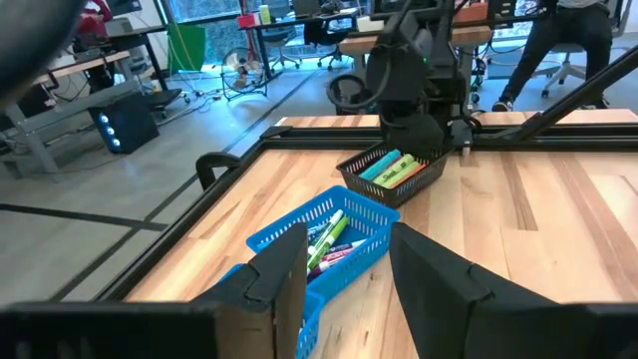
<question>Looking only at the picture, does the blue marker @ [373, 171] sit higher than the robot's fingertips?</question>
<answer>Yes.</answer>
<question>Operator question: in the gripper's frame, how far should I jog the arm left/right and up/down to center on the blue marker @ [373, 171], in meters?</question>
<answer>0.072 m to the right, 0.104 m down.</answer>
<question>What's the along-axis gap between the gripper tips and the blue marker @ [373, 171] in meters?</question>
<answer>Roughly 0.397 m.</answer>
